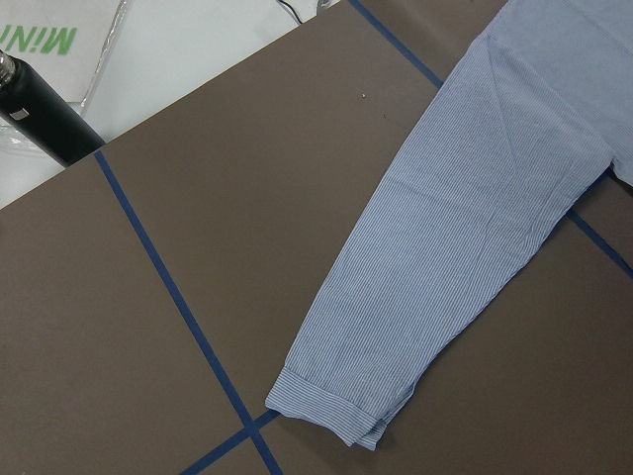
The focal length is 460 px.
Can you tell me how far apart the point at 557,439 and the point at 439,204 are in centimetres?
25.5

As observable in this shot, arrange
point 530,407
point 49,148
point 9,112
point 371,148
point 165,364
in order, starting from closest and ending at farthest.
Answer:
point 530,407 < point 165,364 < point 371,148 < point 9,112 < point 49,148

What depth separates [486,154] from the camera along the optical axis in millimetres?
527

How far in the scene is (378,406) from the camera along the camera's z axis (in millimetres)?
441

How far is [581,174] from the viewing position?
1.652 feet

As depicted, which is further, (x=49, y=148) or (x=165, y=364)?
(x=49, y=148)

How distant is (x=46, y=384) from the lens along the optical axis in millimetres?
493

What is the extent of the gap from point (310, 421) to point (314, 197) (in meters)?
0.242

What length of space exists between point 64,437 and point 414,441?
1.161 ft

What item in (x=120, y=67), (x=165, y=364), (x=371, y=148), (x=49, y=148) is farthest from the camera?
(x=120, y=67)

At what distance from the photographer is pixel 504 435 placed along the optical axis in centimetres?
42.7

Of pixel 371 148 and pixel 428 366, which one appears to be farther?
pixel 371 148

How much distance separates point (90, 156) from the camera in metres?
0.593

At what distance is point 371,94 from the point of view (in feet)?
1.888

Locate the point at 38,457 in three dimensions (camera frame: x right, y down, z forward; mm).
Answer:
(-285, 222, 467)

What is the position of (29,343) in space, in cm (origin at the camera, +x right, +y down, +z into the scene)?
(-32.1, 11.6, 51.2)

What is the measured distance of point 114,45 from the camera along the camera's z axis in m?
0.786

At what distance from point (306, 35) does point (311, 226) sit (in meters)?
0.279

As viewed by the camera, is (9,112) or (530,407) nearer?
(530,407)

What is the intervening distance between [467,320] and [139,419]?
34.8cm

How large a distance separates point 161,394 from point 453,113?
17.92 inches

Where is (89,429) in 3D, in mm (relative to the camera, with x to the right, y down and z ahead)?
(-234, 195, 471)

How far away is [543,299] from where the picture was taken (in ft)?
1.524
